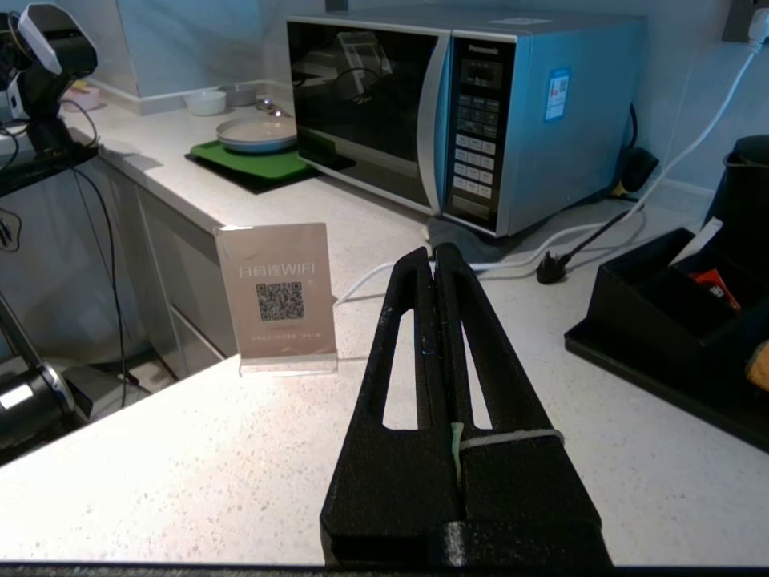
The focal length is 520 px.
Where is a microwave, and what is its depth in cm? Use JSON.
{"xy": [462, 102], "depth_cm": 66.6}
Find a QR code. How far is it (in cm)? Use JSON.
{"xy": [280, 297], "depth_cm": 50.7}
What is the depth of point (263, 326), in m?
0.523
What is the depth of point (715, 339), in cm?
47.5
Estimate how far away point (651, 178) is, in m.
0.873
